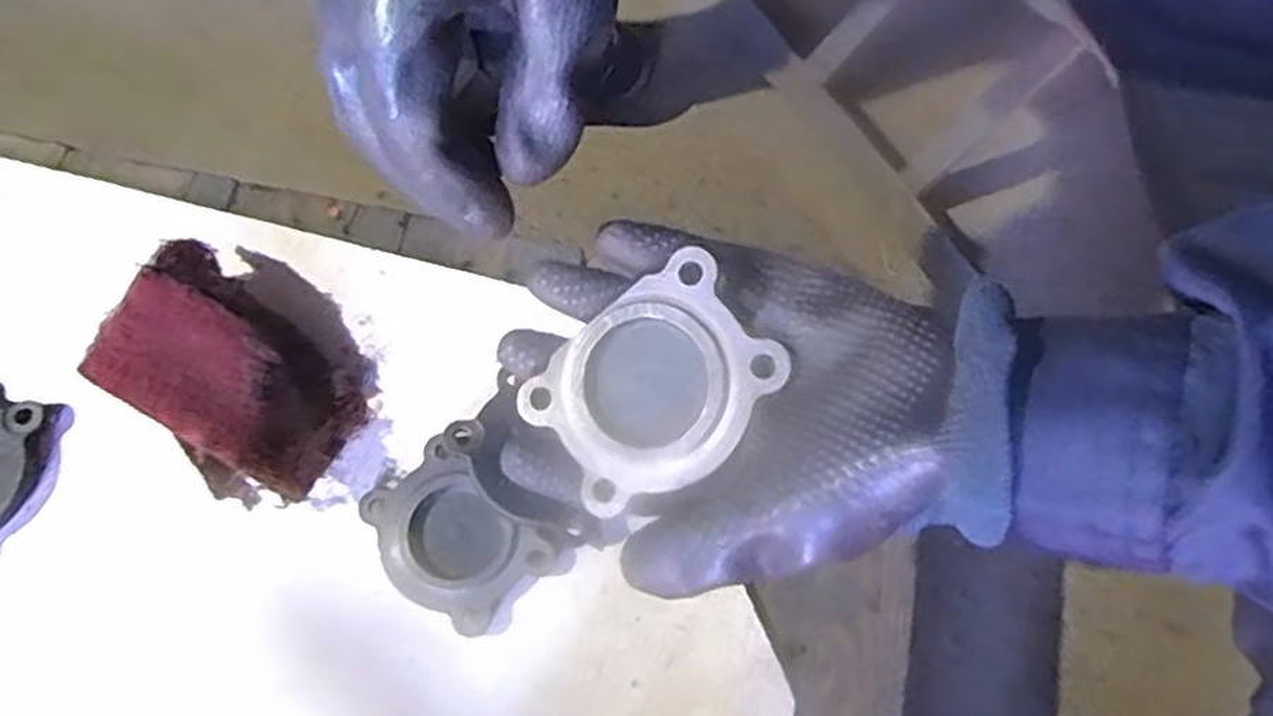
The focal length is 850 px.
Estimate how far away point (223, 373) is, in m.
0.387
